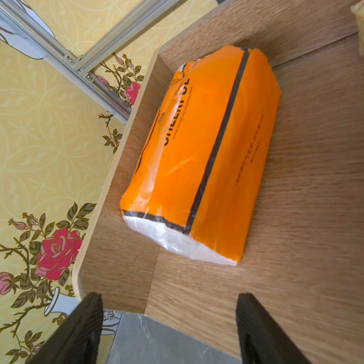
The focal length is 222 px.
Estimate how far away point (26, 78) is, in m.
0.538
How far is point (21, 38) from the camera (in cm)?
52.8
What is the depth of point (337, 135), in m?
0.167
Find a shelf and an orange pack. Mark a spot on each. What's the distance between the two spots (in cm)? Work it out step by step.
Shelf: at (355, 219), depth ≈ 13.9 cm
Orange pack: at (201, 157), depth ≈ 14.5 cm
Offset across the image ≈ 10.2 cm
Depth offset = 14.5 − 13.9 = 0.6 cm
Total distance = √(offset across the image² + depth offset²) = √(10.2² + 0.6²) = 10.2 cm
